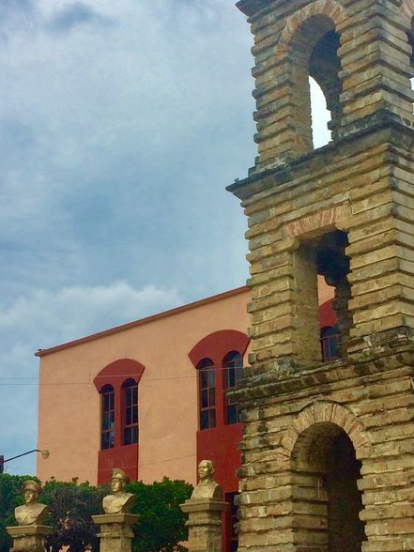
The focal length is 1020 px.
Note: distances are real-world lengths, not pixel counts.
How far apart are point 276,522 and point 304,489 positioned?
0.88 m

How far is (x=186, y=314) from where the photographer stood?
33101mm

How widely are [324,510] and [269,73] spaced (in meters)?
10.2

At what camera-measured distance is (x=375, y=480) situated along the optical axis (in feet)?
62.7

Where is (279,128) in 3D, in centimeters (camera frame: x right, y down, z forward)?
(168, -344, 2364)

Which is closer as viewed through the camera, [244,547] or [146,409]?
[244,547]

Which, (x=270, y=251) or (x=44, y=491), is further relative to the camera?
(x=44, y=491)

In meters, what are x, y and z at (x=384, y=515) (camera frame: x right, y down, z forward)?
(3.27, 4.42, 18.83)

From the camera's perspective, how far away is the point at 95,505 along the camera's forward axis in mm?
30436

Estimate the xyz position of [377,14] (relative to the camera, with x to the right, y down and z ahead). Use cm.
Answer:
(374, -572, 2212)

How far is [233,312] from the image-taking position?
1243 inches

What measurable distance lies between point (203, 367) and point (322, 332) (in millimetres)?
4763

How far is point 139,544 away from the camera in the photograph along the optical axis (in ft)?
97.6

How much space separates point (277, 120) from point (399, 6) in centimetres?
377

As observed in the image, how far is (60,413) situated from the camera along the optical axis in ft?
120

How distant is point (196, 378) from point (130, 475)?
4.29 m

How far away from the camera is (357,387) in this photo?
19.9 metres

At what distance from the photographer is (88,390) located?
35.8 meters

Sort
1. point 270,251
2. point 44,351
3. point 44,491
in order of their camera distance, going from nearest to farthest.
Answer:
point 270,251, point 44,491, point 44,351

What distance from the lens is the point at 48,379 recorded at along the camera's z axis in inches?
1482

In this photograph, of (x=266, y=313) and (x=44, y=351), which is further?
(x=44, y=351)

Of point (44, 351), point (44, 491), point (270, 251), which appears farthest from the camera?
point (44, 351)

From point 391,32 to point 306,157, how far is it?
11.1 ft
